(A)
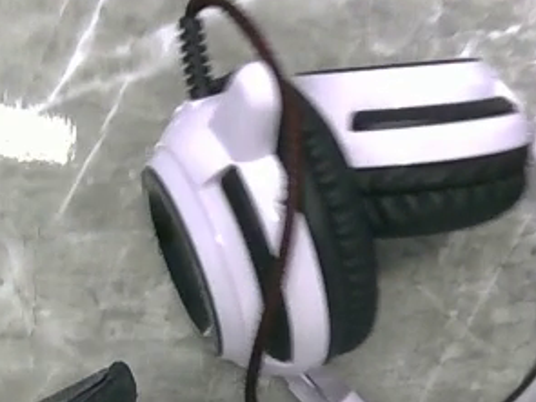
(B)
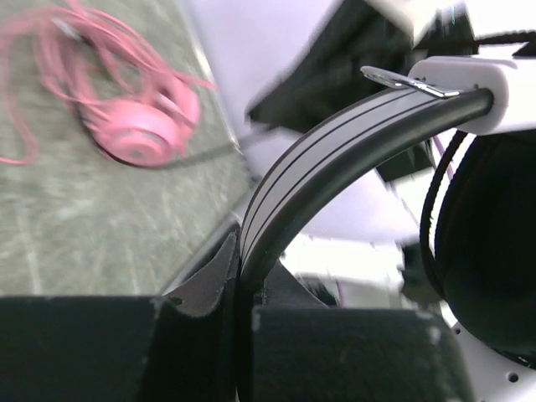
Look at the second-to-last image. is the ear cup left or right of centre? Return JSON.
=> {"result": "right"}
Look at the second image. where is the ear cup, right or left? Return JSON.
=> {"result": "left"}
